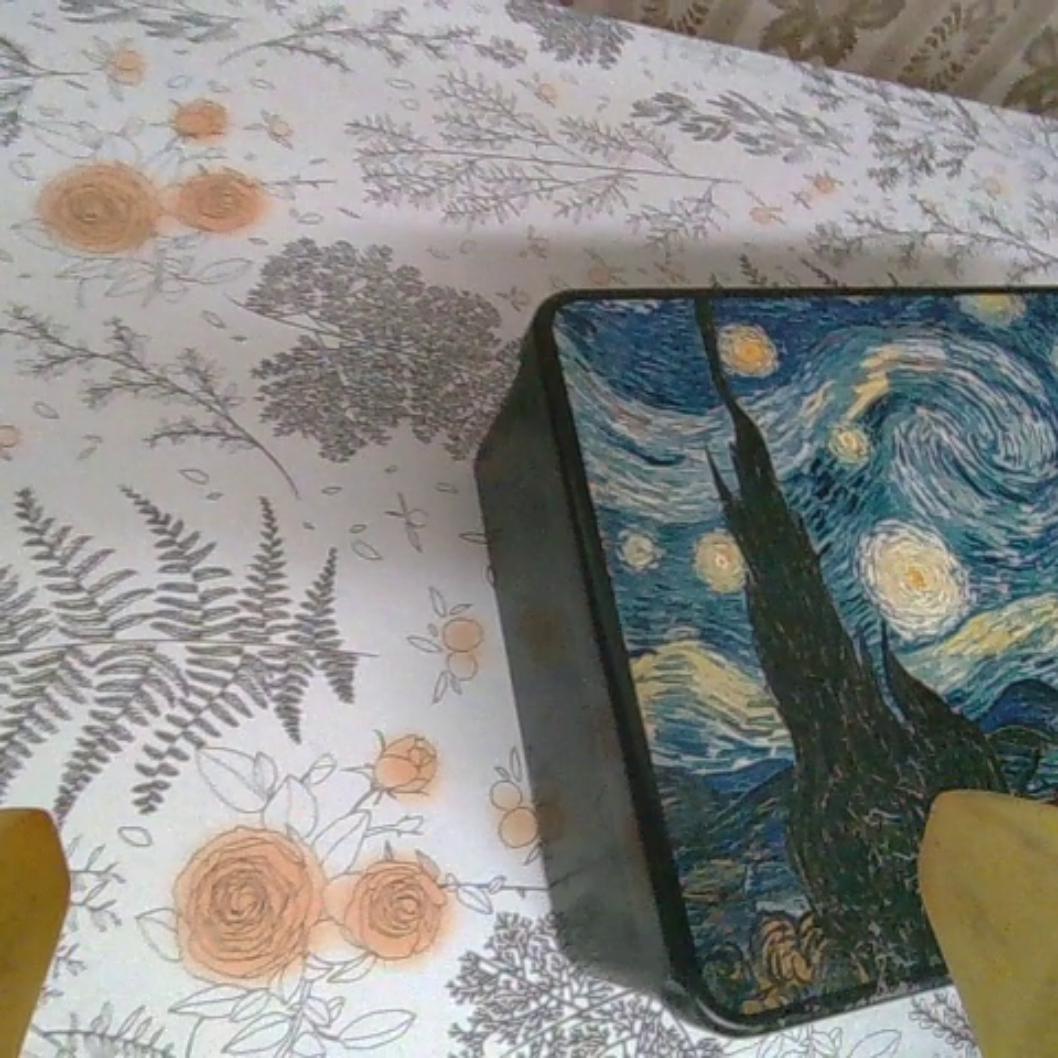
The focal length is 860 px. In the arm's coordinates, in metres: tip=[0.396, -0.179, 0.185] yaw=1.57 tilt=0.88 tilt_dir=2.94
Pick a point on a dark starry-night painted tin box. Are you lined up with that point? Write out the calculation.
Dark starry-night painted tin box: pixel (821, 620)
Where the gripper would land if it went straight down: (348, 878)
Gap right in the picture ~ 0.103 m
Gap up in the picture ~ 0.056 m
Picture right, in the arm's axes = (cos(yaw), sin(yaw)) = (cos(1.57), sin(1.57)) = (0.001, 1.000)
Picture up, in the arm's axes = (-sin(yaw), cos(yaw)) = (-1.000, 0.001)
Move = gap right * picture right + gap up * picture up = 0.103 * (0.001, 1.000) + 0.056 * (-1.000, 0.001) = (-0.056, 0.103) m
New position = tip + move = (0.396, -0.179) + (-0.056, 0.103) = (0.340, -0.076) m
Length of the move = sqrt((-0.056)**2 + 0.103**2) = 0.117 m
Lined up (within 0.02 m)? 0.117 >= 0.02, so no
